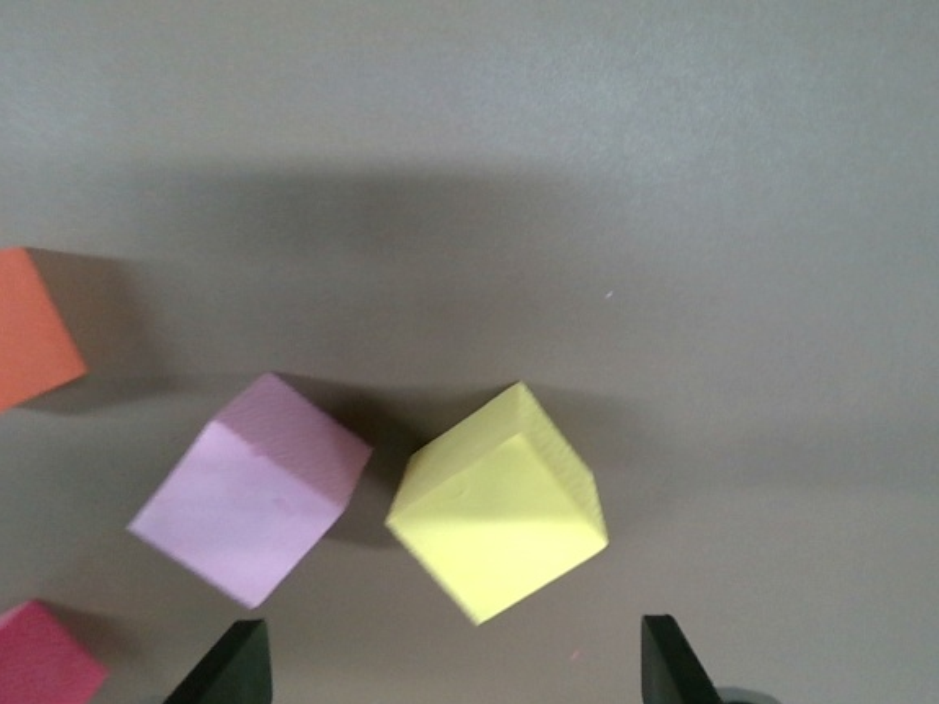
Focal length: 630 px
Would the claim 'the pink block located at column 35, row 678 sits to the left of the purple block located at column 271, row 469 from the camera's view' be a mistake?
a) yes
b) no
b
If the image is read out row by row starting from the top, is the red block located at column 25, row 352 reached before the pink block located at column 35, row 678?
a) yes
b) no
a
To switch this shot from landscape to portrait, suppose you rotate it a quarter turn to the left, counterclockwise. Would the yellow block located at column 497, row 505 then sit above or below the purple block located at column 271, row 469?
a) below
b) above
b
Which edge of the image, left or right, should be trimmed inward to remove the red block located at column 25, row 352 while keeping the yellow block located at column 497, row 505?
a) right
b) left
b
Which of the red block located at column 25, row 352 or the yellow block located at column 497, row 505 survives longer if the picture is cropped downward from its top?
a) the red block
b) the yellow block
b
